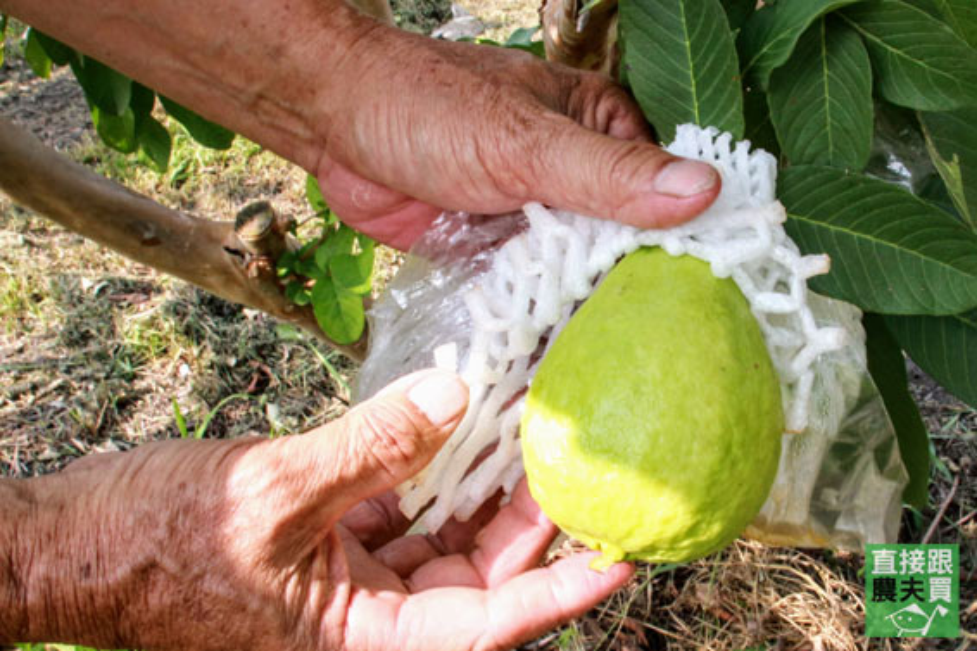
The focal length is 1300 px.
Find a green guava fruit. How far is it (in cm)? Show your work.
Position in the image: (653, 415)
Opposite edges: (632, 556), (684, 256)
Size in the image = sqrt((684 - 632)^2 + (556 - 256)^2) = 304 px
True size ≈ 9.9 cm
Depth = focal length * true size / size in the image = 1300 * 9.9 / 304 = 42.3 cm
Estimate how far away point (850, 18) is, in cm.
45.1
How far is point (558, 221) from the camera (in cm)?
48.5
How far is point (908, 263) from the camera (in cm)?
43.9
